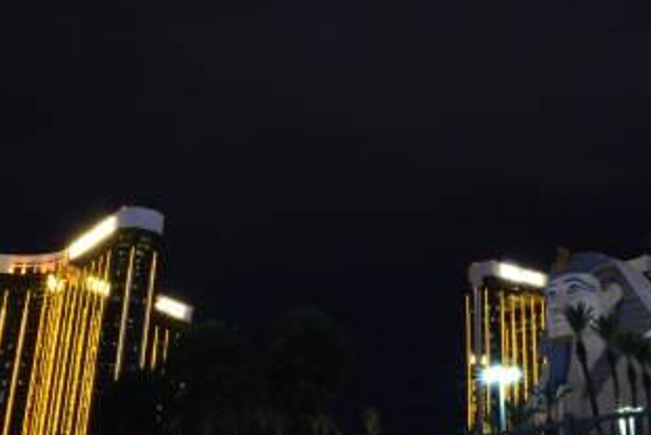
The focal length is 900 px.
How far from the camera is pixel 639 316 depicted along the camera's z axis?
63946 mm

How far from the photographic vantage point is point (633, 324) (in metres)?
63.8

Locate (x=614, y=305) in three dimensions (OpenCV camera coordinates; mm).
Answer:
(21115, 6465, 64678)

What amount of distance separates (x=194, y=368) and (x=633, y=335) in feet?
87.7

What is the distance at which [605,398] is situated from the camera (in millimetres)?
66829

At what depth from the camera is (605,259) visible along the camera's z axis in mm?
66947

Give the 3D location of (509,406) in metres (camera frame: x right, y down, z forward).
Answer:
(14.35, 14.65, 70.06)

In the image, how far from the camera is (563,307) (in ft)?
216

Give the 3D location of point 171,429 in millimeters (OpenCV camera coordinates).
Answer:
(-9220, 12785, 56799)

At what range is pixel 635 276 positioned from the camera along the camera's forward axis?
65849 mm

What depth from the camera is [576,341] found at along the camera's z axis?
2510 inches

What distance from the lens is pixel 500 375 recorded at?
43.8 meters

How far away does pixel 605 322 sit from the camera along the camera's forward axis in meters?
57.8
